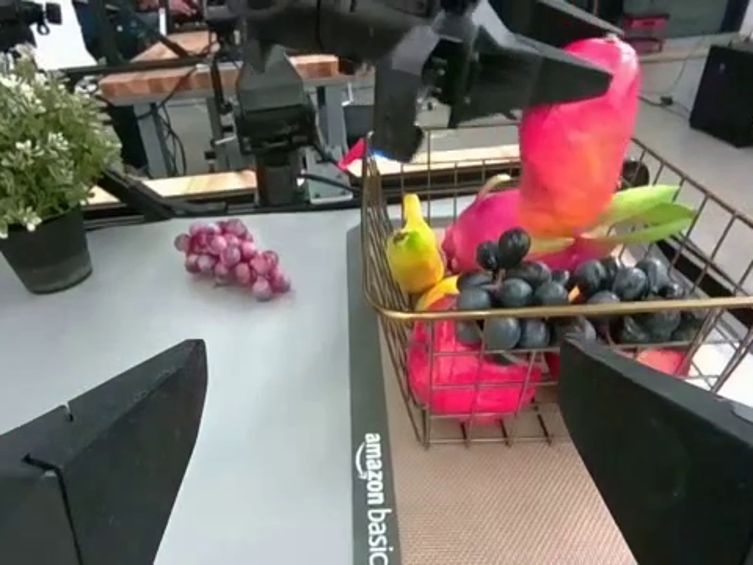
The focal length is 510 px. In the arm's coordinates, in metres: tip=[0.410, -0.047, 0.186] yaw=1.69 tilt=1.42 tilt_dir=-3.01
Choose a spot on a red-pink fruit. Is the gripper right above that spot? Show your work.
Red-pink fruit: at (574, 134)
Where the gripper would land: below the picture
Offset right in the picture ≈ 0.110 m
Offset up in the picture ≈ 0.186 m
Picture right, in the arm's axes = (cos(yaw), sin(yaw)) = (cos(1.69), sin(1.69)) = (-0.119, 0.993)
Picture up, in the arm's axes = (-sin(yaw), cos(yaw)) = (-0.993, -0.119)
Move = offset right × picture right + offset up × picture up = 0.110 × (-0.119, 0.993) + 0.186 × (-0.993, -0.119) = (-0.198, 0.087) m
Goal = tip + move = (0.410, -0.047) + (-0.198, 0.087) = (0.212, 0.040) m
Length of the move = √((-0.198)² + 0.087²) = 0.216 m
Lined up (within 0.02 m)? 0.216 ≥ 0.02, so no
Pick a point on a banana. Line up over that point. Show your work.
Banana: at (413, 258)
Where the gripper would land: below the picture
Offset right in the picture ≈ 0.030 m
Offset up in the picture ≈ 0.228 m
Picture right, in the arm's axes = (cos(yaw), sin(yaw)) = (cos(1.69), sin(1.69)) = (-0.119, 0.993)
Picture up, in the arm's axes = (-sin(yaw), cos(yaw)) = (-0.993, -0.119)
Move = offset right × picture right + offset up × picture up = 0.030 × (-0.119, 0.993) + 0.228 × (-0.993, -0.119) = (-0.230, 0.003) m
Goal = tip + move = (0.410, -0.047) + (-0.230, 0.003) = (0.180, -0.044) m
Length of the move = √((-0.230)² + 0.003²) = 0.230 m
Lined up before moving (within 0.02 m)? 0.230 ≥ 0.02, so no
